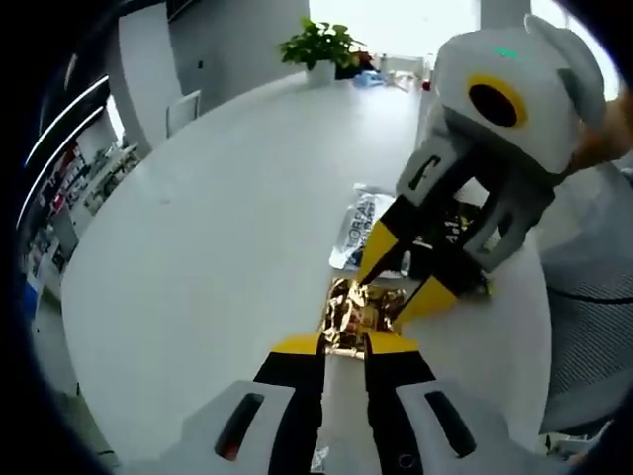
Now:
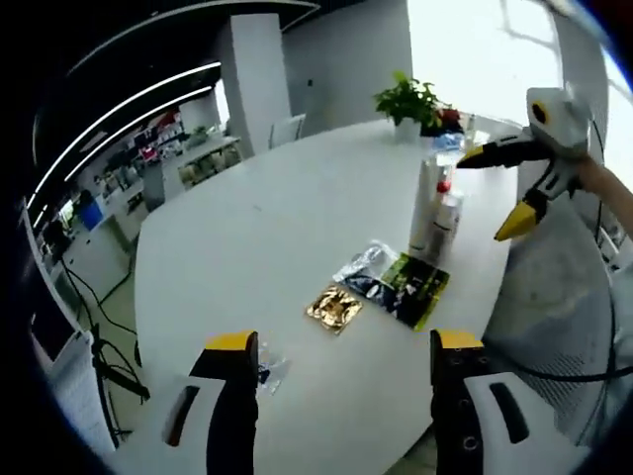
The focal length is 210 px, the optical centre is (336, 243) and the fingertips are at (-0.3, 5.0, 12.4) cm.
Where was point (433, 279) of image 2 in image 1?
[466, 218]
